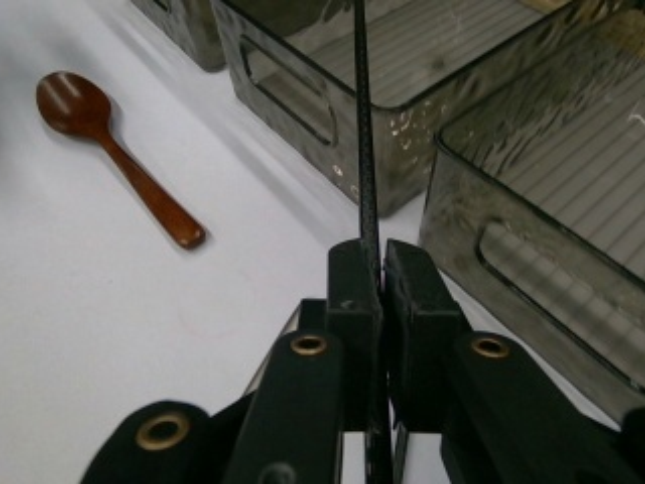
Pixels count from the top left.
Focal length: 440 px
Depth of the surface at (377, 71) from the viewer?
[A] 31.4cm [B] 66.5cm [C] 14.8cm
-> [A]
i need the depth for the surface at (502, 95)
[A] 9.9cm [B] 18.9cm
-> [B]
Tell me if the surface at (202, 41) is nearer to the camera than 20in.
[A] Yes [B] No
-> [A]
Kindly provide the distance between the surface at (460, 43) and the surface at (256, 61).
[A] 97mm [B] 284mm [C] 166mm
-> [C]
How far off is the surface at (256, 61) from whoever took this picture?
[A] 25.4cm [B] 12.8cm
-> [A]
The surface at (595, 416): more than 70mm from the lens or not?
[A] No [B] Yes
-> [B]
